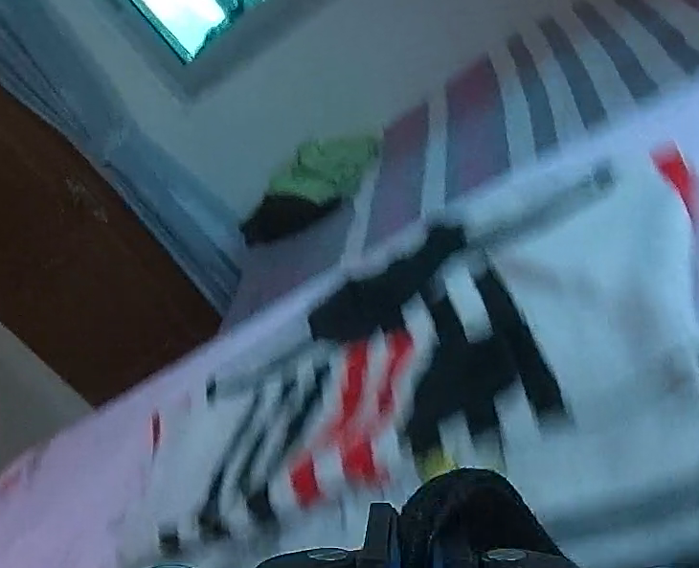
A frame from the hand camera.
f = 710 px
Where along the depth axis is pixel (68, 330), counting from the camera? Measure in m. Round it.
Somewhere near 2.55 m.
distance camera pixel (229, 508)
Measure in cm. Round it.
Pixel (229, 508) sits about 46 cm away.
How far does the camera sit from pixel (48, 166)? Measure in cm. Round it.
It's roughly 219 cm from the lens.
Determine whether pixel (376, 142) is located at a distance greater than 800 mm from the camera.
Yes
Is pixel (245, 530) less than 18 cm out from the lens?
No
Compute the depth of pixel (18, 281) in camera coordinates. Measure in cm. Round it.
Somewhere near 246 cm.
